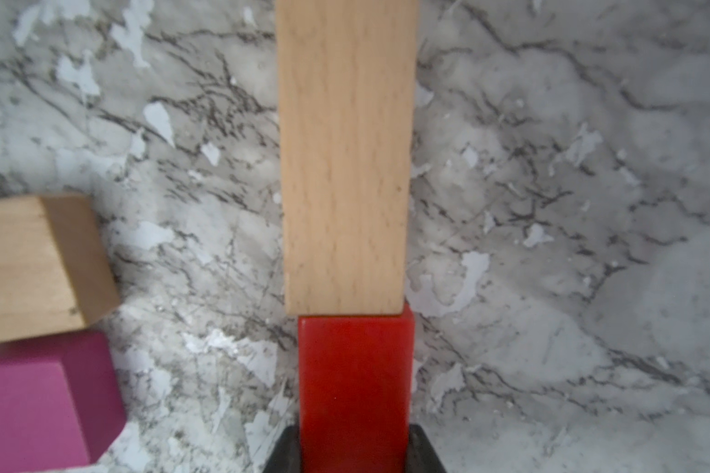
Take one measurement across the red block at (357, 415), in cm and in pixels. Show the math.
True size ~ 2.8 cm
Endpoints: (299, 416), (408, 415)
Apparent size = sqrt((408 - 299)**2 + (416 - 415)**2) = 109 px
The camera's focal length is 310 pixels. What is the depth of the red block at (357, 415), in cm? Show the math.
Distance = focal length * true size / apparent size = 310 * 2.8 / 109 = 8.0 cm
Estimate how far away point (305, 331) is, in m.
0.076
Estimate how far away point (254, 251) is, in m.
0.085
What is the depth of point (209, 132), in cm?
7.8
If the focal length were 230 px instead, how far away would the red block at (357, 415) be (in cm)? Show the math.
Distance = focal length * true size / apparent size = 230 * 2.8 / 109 = 5.9 cm
